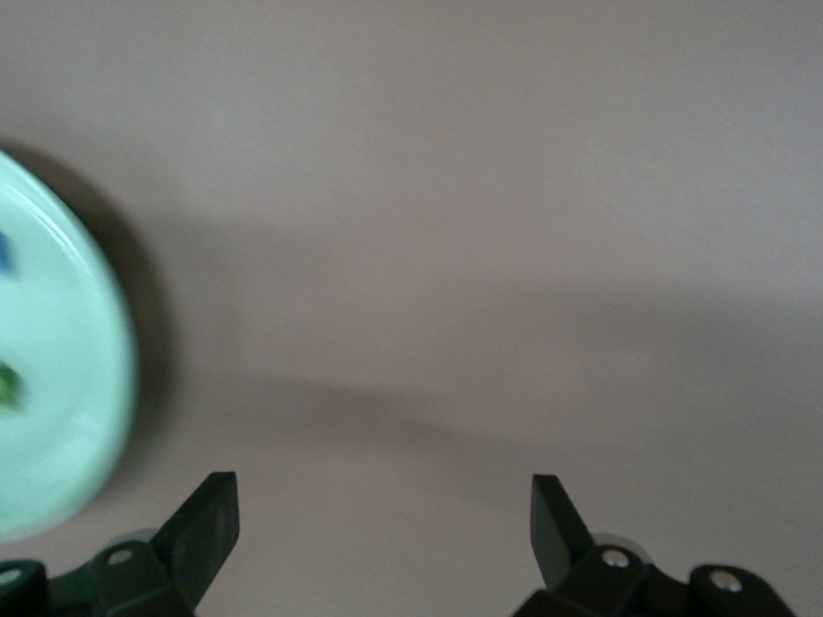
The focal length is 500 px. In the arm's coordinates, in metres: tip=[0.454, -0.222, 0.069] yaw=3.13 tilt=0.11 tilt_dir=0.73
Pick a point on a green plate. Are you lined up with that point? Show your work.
Green plate: pixel (67, 341)
Spot straight below the gripper: (407, 416)
Gap right in the image: about -0.167 m
Gap up in the image: about 0.038 m
Image right, in the arm's axes = (cos(yaw), sin(yaw)) = (cos(3.13), sin(3.13)) = (-1.000, 0.012)
Image up, in the arm's axes = (-sin(yaw), cos(yaw)) = (-0.012, -1.000)
Move = gap right * image right + gap up * image up = -0.167 * (-1.000, 0.012) + 0.038 * (-0.012, -1.000) = (0.167, -0.040) m
New position = tip + move = (0.454, -0.222) + (0.167, -0.040) = (0.621, -0.262) m
Length of the move = sqrt(0.167^2 + (-0.040)^2) = 0.172 m
Lined up (within 0.02 m)? 0.172 >= 0.02, so no
